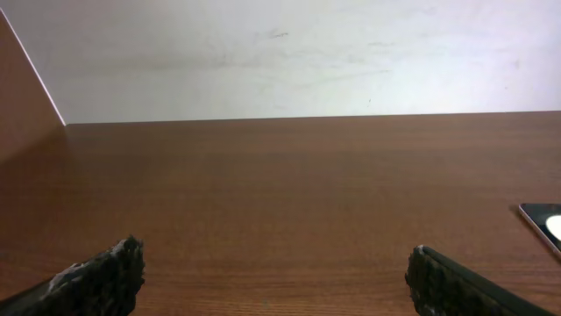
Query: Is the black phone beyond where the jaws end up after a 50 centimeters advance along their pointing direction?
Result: no
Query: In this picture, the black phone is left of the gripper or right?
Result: right
